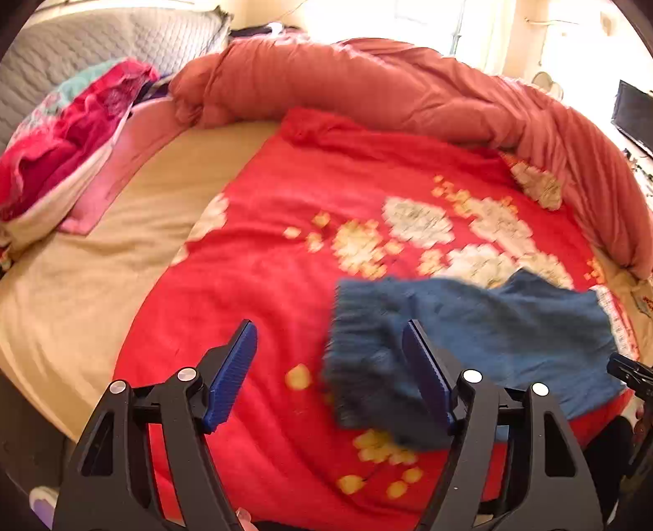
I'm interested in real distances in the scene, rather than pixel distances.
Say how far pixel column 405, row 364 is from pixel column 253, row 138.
22.6 inches

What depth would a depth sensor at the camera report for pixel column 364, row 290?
7.2 inches

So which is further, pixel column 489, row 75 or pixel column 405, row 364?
Pixel column 489, row 75

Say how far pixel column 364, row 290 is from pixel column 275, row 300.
3.3 inches

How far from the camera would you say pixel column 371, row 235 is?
12.8 inches

